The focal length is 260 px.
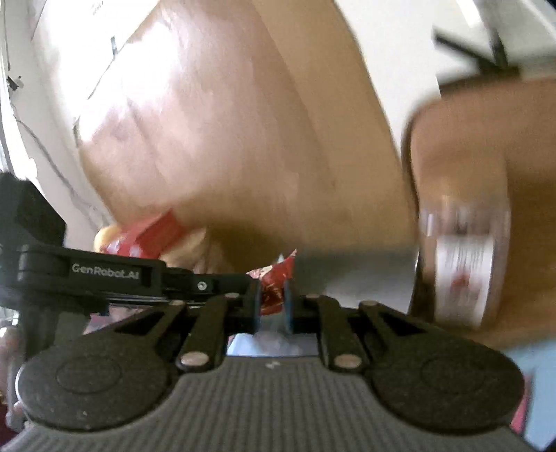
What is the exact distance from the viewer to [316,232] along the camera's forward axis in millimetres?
408

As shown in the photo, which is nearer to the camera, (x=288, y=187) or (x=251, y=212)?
(x=288, y=187)

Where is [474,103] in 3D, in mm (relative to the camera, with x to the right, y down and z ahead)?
(221, -128, 192)

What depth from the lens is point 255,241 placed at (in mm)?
480

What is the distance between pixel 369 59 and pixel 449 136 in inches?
5.00

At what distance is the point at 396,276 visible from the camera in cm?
26.6

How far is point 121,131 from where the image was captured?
1.625 ft

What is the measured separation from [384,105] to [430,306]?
23.9 cm

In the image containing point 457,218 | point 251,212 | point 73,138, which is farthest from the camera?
point 73,138

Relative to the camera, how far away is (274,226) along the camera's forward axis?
0.442 m

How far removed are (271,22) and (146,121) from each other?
317 mm

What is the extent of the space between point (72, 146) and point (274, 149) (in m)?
0.756

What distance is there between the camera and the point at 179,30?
310mm

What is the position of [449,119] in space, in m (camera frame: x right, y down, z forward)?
(0.198, -0.113, 0.219)

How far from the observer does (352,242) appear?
1.265ft

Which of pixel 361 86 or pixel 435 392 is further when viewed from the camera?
pixel 361 86

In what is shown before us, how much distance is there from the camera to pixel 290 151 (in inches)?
13.92

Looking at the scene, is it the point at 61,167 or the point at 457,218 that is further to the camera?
the point at 61,167

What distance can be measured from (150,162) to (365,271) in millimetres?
467

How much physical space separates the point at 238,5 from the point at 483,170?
0.351m

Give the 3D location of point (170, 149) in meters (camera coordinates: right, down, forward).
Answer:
(-0.193, -0.139, 0.456)

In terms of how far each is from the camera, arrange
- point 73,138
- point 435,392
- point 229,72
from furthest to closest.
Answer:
point 73,138 > point 229,72 > point 435,392

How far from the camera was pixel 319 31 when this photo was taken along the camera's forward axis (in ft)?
0.797
